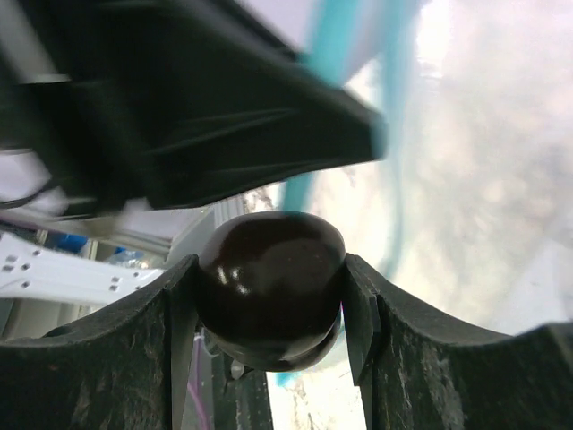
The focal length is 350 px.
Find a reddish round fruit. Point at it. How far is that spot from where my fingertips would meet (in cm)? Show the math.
Where the fingertips would meet: pixel (271, 260), depth ≈ 14.9 cm
Reddish round fruit: pixel (267, 293), depth ≈ 11.4 cm
Forward = object depth − fingertip depth = 11.4 − 14.9 = -3.5 cm
Right of the fingertips ≈ 0.0 cm
Down from the fingertips ≈ 0.6 cm
Total distance = √(forward² + right² + down²) = √((-3.5)² + 0.0² + 0.6²) = 3.6 cm
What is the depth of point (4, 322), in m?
1.708
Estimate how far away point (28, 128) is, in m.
0.086
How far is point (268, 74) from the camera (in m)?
0.102
